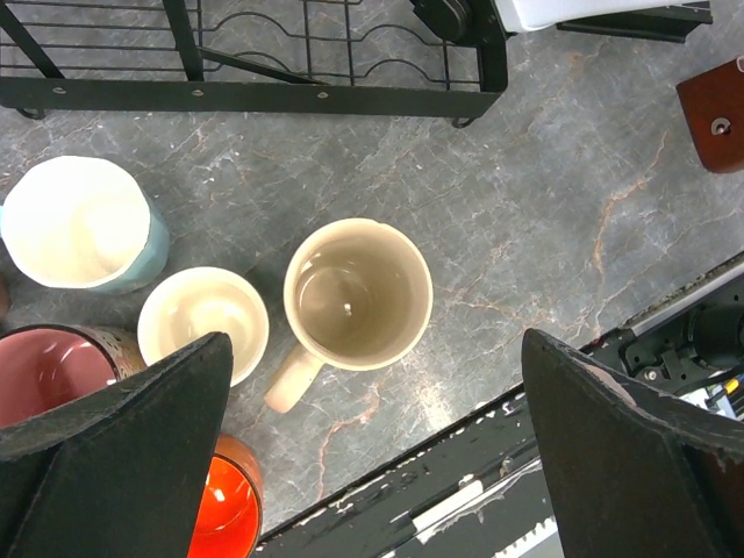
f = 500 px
1. Which side, right or left, should the arm veer to avoid clipping the light blue cup at (77, 221)?
1) right
2) left
1)
2. If I tell you to grab whichever is farther left in the image, which do you take, the beige cup at (357, 281) or the light blue cup at (77, 221)?
1) the light blue cup
2) the beige cup
1)
3. In this photo, which way should my eyes move to go from the pink cup at (49, 363) to the beige cup at (357, 281), right or left?
1) right
2) left
1)
4. To move the pink cup at (49, 363) away from the middle of the image, do I slide it right or left?
1) left
2) right
1)
